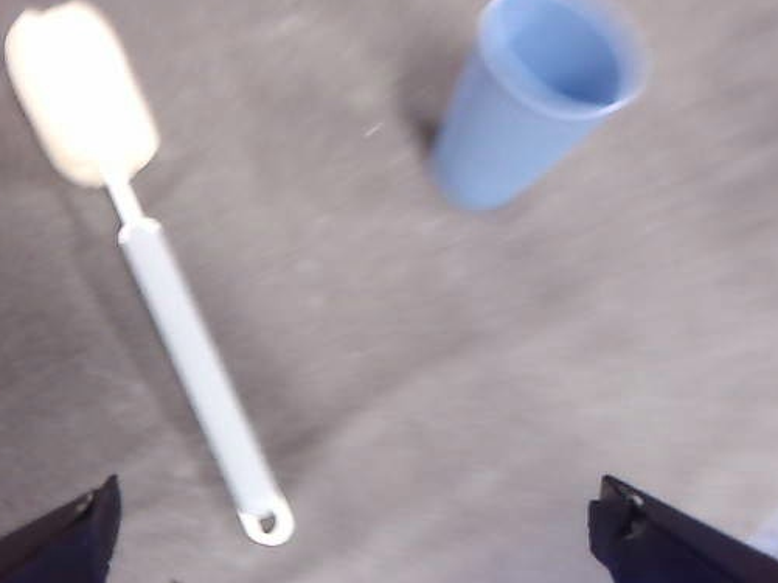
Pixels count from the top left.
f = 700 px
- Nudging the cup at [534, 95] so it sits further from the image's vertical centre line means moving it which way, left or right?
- right
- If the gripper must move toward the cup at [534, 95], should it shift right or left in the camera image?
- right
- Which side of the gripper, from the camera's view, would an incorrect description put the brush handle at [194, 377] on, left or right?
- right
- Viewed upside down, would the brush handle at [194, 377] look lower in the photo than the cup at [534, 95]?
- no
